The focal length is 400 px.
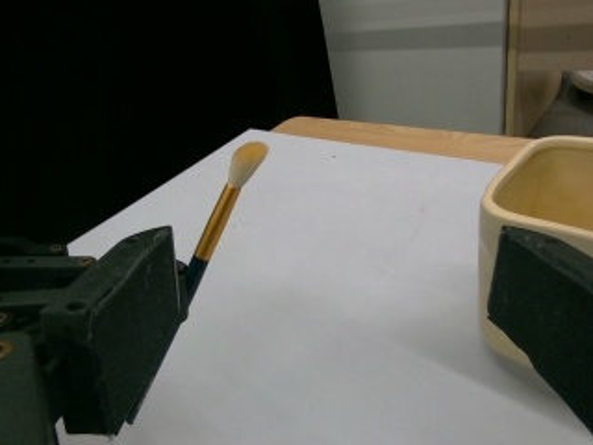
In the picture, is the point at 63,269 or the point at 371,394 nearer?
the point at 63,269

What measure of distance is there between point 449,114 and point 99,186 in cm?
127.3

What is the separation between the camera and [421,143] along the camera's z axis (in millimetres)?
514

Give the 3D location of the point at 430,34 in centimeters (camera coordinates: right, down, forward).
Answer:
(46.8, -65.5, 139.4)

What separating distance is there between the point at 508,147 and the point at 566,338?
0.440 metres

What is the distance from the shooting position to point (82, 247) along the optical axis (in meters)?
0.483

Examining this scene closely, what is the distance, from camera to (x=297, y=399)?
0.253m

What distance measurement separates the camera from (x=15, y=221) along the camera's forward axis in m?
1.138

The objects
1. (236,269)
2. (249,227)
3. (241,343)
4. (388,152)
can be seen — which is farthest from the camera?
(388,152)

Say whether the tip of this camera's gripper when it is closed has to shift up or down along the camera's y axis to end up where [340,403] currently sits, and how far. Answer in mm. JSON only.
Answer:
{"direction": "down", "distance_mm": 103}

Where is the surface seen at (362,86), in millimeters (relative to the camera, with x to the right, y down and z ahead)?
(276, -573, 1690)

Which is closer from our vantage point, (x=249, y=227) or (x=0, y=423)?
(x=0, y=423)

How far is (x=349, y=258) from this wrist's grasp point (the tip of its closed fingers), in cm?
24.0

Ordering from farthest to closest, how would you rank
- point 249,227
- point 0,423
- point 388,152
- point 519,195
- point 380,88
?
point 380,88
point 388,152
point 249,227
point 519,195
point 0,423

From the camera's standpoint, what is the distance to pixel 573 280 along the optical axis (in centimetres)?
7.1

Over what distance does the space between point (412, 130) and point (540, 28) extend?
3.219 ft

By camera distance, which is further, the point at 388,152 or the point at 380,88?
the point at 380,88

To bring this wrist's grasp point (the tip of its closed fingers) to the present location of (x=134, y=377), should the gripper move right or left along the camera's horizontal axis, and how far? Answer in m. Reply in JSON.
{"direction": "left", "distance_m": 0.039}

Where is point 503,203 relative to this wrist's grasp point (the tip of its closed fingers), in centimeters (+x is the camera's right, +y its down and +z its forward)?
(9.9, -1.7, 9.7)

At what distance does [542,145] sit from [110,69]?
131.6 centimetres

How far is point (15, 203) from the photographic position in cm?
112.6

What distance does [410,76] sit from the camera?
5.021 feet

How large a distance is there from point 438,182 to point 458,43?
1176mm

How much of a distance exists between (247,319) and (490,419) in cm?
18.0

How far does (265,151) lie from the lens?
16.1 cm

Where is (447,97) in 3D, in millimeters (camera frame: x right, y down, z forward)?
(561, -465, 1489)

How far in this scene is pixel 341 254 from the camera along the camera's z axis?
35.3 centimetres
